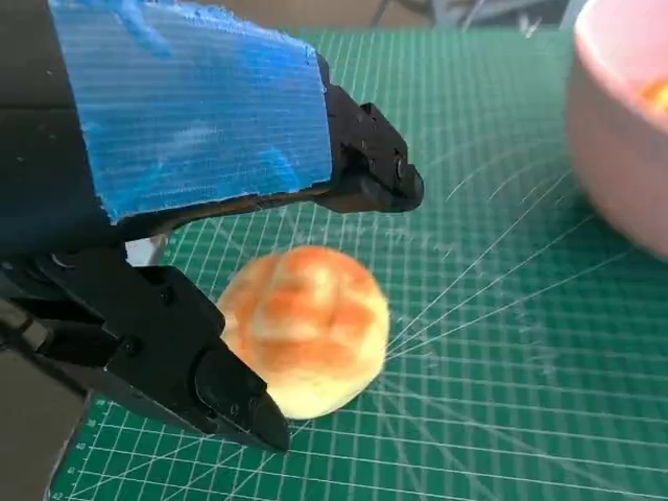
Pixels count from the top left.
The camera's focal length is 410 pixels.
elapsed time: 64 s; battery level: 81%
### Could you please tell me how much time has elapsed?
The elapsed time is 64 seconds.

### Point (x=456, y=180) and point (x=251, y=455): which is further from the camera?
Point (x=456, y=180).

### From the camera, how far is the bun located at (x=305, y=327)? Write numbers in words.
Sixteen centimetres.

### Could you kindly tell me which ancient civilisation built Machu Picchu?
The Inca

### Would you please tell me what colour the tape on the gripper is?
The tape on the gripper is blue.

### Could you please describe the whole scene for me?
A black gripper with blue tape on one of its jaws is open around a round, bun-like object with a golden-brown top. The object sits on a green mat printed with a white grid, and part of a pink bowl is visible at the right.

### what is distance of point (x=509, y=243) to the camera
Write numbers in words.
Twenty-three centimetres.

